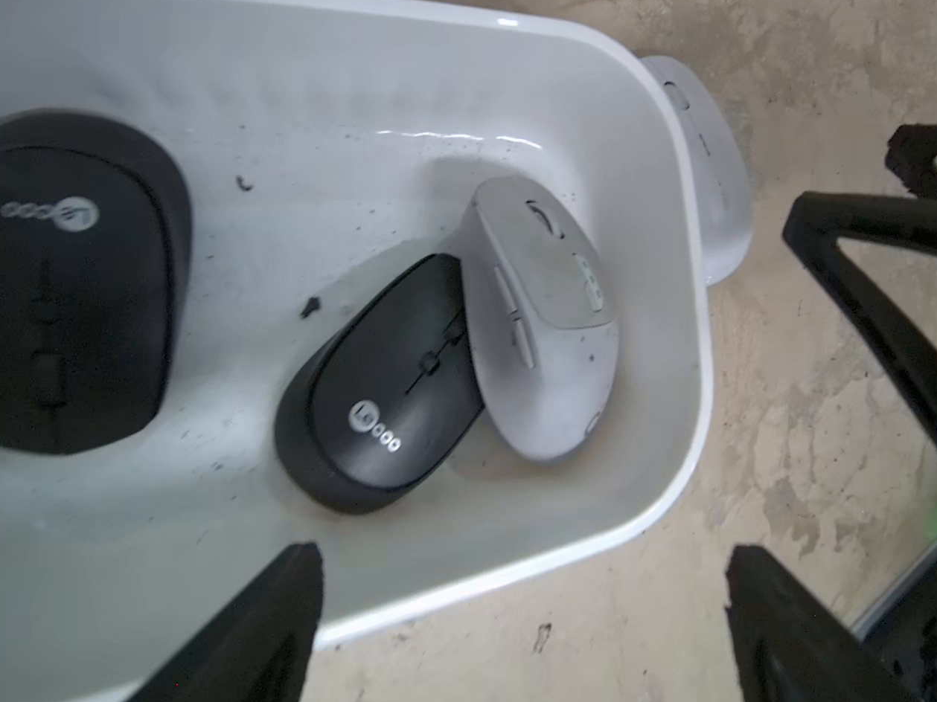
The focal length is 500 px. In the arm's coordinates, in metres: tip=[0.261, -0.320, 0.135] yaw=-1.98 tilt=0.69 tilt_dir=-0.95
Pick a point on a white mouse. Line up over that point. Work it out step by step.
White mouse: at (536, 297)
Where the gripper would land: (435, 467)
Error right in the image ≈ 0.029 m
Error up in the image ≈ 0.054 m
Image right, in the arm's axes = (cos(yaw), sin(yaw)) = (cos(-1.98), sin(-1.98)) = (-0.398, -0.917)
Image up, in the arm's axes = (-sin(yaw), cos(yaw)) = (0.917, -0.398)
Move = error right · image right + error up · image up = 0.029 · (-0.398, -0.917) + 0.054 · (0.917, -0.398) = (0.038, -0.048) m
Target = tip + move = (0.261, -0.320) + (0.038, -0.048) = (0.299, -0.368) m
Length of the move = √(0.038² + (-0.048)²) = 0.061 m
Lined up already (within 0.02 m)? 0.061 ≥ 0.02, so no
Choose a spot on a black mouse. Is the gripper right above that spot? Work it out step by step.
Black mouse: at (65, 204)
Where the gripper would land: (435, 467)
Error right in the image ≈ -0.105 m
Error up in the image ≈ 0.076 m
Image right, in the arm's axes = (cos(yaw), sin(yaw)) = (cos(-1.98), sin(-1.98)) = (-0.398, -0.917)
Image up, in the arm's axes = (-sin(yaw), cos(yaw)) = (0.917, -0.398)
Move = error right · image right + error up · image up = -0.105 · (-0.398, -0.917) + 0.076 · (0.917, -0.398) = (0.111, 0.066) m
Target = tip + move = (0.261, -0.320) + (0.111, 0.066) = (0.372, -0.254) m
Length of the move = √(0.111² + 0.066²) = 0.129 m
Lined up (within 0.02 m)? 0.129 ≥ 0.02, so no
